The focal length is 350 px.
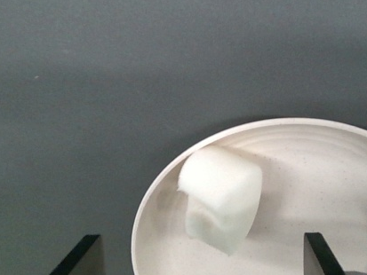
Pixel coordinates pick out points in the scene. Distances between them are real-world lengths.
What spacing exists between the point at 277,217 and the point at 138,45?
139mm

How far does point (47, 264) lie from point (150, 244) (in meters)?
0.105

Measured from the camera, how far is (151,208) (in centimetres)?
22.0

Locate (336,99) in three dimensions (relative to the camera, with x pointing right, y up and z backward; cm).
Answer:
(8.8, 2.2, -18.9)

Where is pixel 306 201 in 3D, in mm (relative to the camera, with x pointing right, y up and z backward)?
(78, -41, -213)

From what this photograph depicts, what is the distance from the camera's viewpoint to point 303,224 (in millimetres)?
219

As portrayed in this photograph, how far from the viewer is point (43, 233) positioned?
277 mm

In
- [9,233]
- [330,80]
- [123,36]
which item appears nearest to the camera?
[330,80]

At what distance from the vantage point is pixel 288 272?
236 millimetres

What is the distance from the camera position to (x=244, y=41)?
190 mm

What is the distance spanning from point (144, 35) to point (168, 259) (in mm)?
151

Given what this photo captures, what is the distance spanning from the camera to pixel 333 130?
0.178 metres

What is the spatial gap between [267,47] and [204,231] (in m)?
0.113

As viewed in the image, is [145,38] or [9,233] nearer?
[145,38]

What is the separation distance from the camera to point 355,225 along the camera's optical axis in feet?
0.688

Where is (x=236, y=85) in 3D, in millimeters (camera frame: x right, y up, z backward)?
(32, 31, -200)

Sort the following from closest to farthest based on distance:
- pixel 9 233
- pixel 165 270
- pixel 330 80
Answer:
1. pixel 330 80
2. pixel 165 270
3. pixel 9 233

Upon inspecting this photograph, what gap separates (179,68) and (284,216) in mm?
116

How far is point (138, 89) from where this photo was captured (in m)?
0.216

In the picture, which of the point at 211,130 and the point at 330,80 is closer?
the point at 330,80

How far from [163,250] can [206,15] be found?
0.515ft

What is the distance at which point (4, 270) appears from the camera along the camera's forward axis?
11.85 inches

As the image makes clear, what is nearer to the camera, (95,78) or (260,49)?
(260,49)
